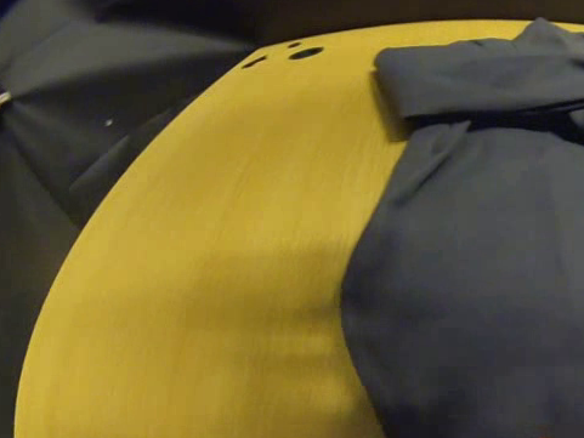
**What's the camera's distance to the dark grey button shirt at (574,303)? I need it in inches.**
5.1

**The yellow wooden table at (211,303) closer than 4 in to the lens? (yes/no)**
No

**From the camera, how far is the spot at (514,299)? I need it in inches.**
5.7

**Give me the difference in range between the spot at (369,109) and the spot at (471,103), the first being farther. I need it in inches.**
3.4

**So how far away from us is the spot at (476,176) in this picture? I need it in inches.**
8.6

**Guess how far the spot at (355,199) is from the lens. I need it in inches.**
9.6

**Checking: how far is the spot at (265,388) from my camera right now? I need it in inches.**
6.5

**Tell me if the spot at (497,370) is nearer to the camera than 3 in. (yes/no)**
No

